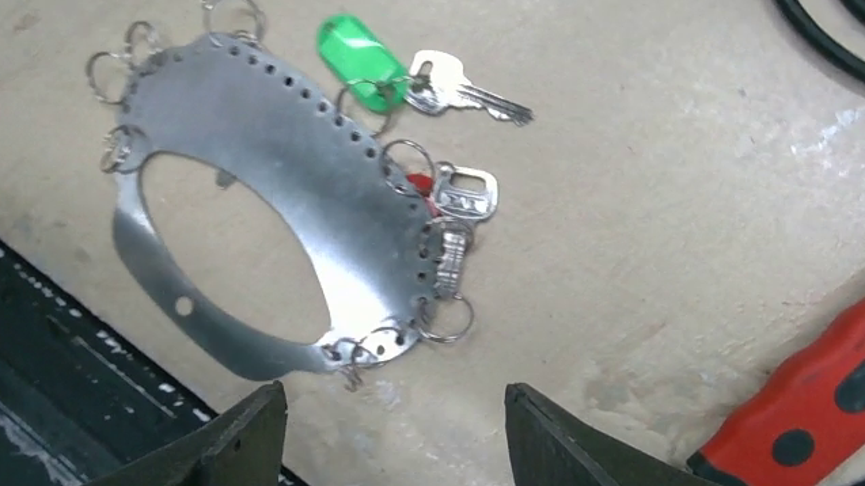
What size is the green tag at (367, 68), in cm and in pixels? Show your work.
Physical size ≈ 4.9 cm
Opposite edges: (324, 23), (400, 103)
Apparent size = √((400 − 324)² + (103 − 23)²) = 110 px
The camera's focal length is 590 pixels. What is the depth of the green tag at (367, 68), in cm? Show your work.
Distance from the camera = focal length × physical size / apparent size = 590 × 4.9 / 110 = 26.3 cm
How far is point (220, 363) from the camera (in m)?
0.259
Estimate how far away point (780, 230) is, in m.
0.216
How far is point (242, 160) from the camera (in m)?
0.255
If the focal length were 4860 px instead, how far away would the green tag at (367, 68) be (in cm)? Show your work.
Distance from the camera = focal length × physical size / apparent size = 4860 × 4.9 / 110 = 216.5 cm
